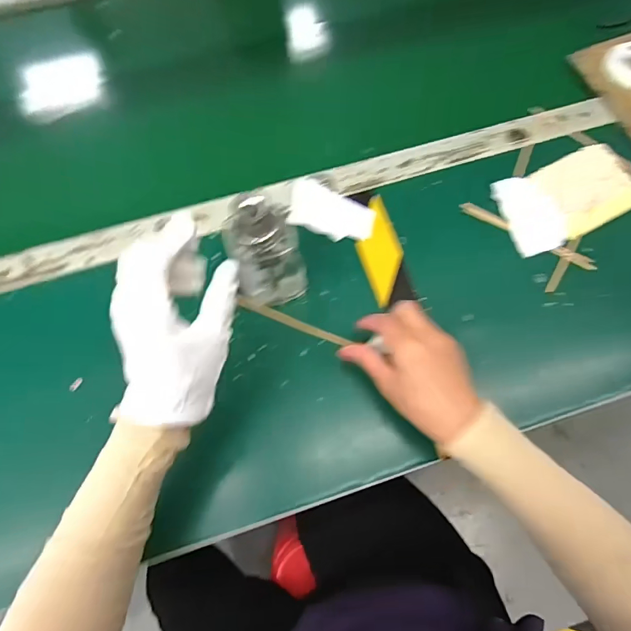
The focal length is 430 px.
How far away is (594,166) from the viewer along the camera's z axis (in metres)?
0.494

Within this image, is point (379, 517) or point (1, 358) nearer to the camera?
point (379, 517)

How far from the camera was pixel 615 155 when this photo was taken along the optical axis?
19.41 inches

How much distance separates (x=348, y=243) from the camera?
1.537 ft

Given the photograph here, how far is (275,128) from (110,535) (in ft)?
3.136

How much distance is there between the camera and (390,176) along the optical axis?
503 mm

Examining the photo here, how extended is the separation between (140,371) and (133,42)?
0.832 meters

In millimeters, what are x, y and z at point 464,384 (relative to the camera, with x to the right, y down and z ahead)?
(119, 56, 328)

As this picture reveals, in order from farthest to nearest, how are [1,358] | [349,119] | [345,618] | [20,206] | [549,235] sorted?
[349,119], [1,358], [20,206], [549,235], [345,618]

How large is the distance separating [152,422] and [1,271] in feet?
1.054

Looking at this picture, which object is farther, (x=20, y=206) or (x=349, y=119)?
(x=349, y=119)

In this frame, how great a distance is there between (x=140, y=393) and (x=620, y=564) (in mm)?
349

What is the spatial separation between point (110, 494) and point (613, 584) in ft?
1.139

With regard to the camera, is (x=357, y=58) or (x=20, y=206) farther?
(x=357, y=58)

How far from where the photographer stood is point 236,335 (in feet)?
1.427

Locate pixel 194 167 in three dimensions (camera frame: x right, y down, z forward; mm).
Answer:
(-266, -329, 1012)

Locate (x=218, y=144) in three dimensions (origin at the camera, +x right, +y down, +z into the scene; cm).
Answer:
(-21.6, -38.4, 102.3)

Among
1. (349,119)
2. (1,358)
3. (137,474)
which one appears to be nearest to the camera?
(137,474)

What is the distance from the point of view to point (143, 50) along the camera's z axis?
89.3cm

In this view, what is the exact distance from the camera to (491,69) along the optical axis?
2.987 feet

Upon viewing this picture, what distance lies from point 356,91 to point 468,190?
653mm

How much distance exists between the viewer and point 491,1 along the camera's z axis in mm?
869

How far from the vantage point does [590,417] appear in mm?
1480
